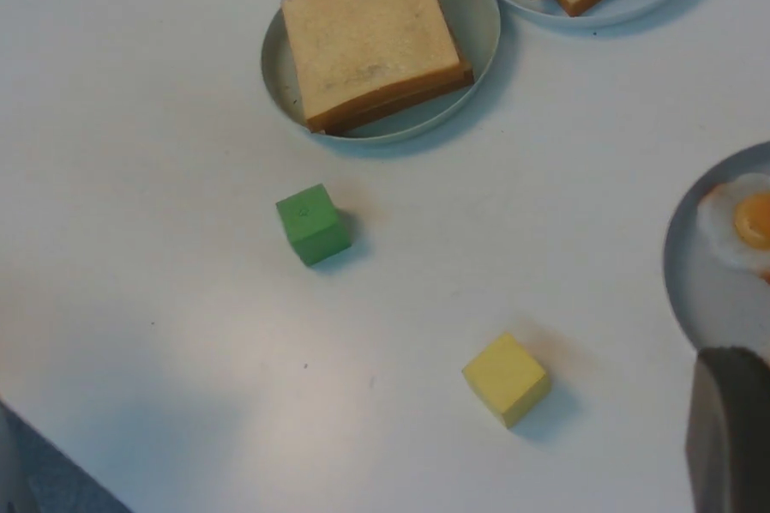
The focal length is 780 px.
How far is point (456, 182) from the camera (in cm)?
54.7
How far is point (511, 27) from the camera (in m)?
0.61
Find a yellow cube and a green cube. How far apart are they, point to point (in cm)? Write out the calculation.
Yellow cube: pixel (508, 378), depth ≈ 43.5 cm
Green cube: pixel (317, 232), depth ≈ 50.6 cm
Difference in the image plane ≈ 14.3 cm
Depth difference = 50.6 - 43.5 = 7.1 cm
Distance = √(difference in the image plane² + depth difference²) = √(14.3² + 7.1²) = 16.0 cm
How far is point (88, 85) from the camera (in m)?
0.66
